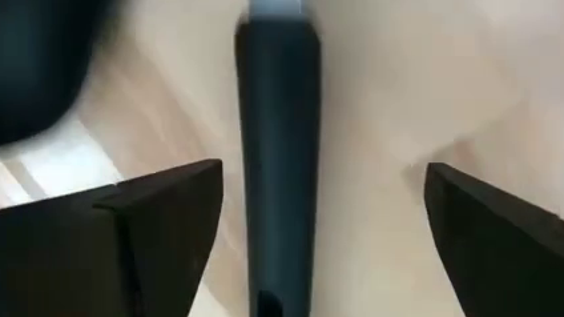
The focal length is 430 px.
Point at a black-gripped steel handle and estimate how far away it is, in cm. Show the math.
Pixel: (277, 131)
Endpoints: (240, 105), (319, 100)
Span in the image = √((319 − 240)² + (105 − 100)²) = 79 px
Actual span ≈ 2.3 cm
Distance from the camera = focal length × actual span ÷ span in the image = 430 × 2.3 ÷ 79 = 12.5 cm
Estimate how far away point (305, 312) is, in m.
0.14
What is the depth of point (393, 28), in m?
0.13
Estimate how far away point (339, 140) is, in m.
0.14
